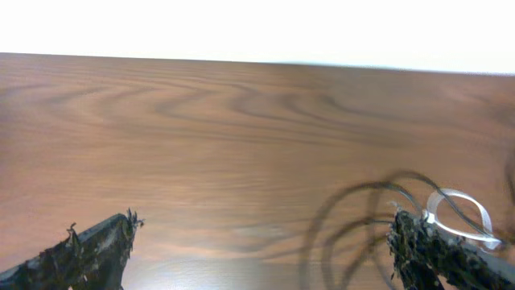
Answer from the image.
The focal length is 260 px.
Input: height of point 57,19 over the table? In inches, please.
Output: 4.0
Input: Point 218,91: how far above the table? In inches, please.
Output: 0.0
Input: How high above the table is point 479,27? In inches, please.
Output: 4.1
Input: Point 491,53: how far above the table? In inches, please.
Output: 1.6
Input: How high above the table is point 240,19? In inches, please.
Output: 4.3
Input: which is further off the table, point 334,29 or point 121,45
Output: point 334,29
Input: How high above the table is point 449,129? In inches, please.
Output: 0.0
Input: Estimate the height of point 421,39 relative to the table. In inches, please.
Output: 2.9
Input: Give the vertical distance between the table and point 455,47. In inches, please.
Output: 2.3
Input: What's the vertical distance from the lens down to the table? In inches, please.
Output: 17.3
